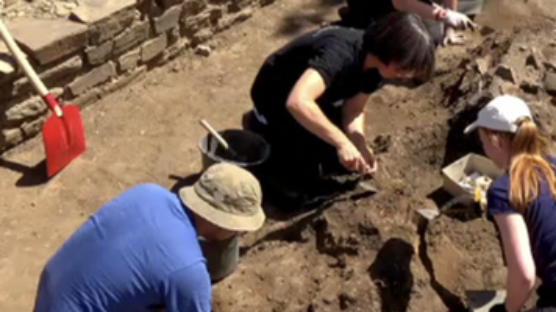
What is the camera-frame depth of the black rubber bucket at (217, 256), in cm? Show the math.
Edges: (219, 239), (219, 282)
Physical size parallel to the image plane ≈ 23.5 cm
Size in pixels = 282 − 239 = 43 px
Focal length ≈ 910 px
Distance = focal length × physical size ÷ size in pixels = 910 × 23.5 ÷ 43 = 497.3 cm
